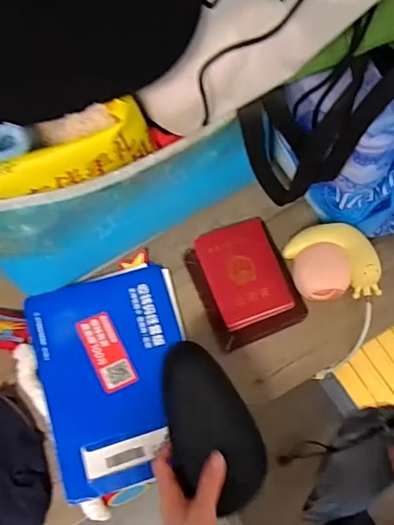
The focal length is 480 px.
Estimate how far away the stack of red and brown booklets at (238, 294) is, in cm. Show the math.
Edges: (217, 228), (267, 337)
Real size ≈ 15.7 cm
Apparent size = √((267 − 217)² + (337 − 228)²) = 120 px
Depth = focal length × real size / apparent size = 480 × 15.7 / 120 = 62.8 cm
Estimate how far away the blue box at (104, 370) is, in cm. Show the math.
Edges: (95, 278), (140, 486)
Real size ≈ 26.0 cm
Apparent size = √((140 − 95)² + (486 − 278)²) = 213 px
Depth = focal length × real size / apparent size = 480 × 26.0 / 213 = 58.6 cm
